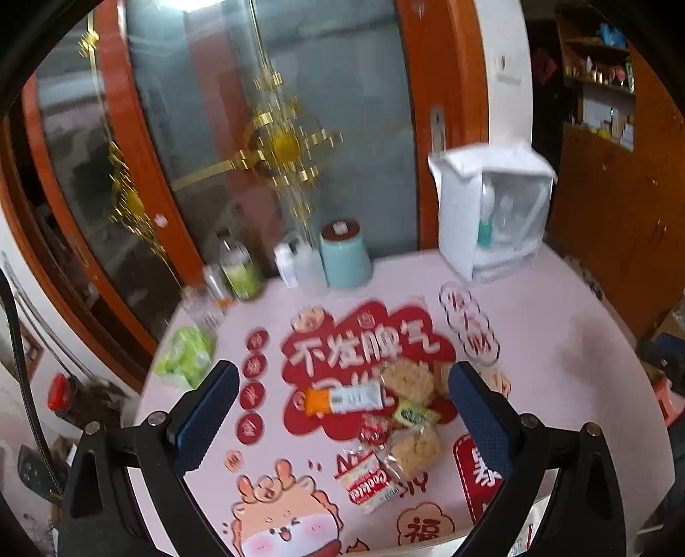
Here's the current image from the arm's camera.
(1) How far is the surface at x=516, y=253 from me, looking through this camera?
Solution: The camera is 47.7 centimetres from the surface at x=516, y=253.
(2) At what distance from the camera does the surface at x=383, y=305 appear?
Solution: It's 55.5 centimetres away.
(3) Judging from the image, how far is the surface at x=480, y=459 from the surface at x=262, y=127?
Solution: Roughly 71.7 centimetres in a straight line.
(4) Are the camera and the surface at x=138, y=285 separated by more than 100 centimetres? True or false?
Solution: false
